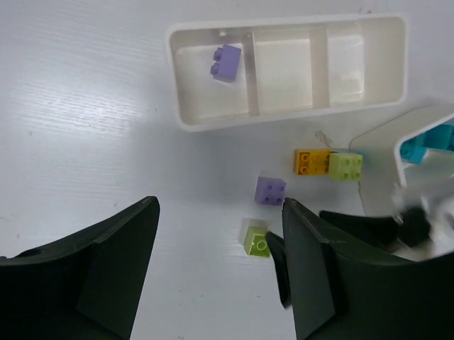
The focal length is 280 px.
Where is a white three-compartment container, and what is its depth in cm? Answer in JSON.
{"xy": [313, 65], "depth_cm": 34.2}
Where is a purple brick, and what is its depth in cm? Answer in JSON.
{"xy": [270, 191], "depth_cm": 34.8}
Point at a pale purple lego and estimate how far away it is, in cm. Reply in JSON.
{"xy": [225, 57], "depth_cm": 28.6}
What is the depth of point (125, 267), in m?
0.104
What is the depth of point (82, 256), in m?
0.076
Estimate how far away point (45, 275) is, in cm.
6.1
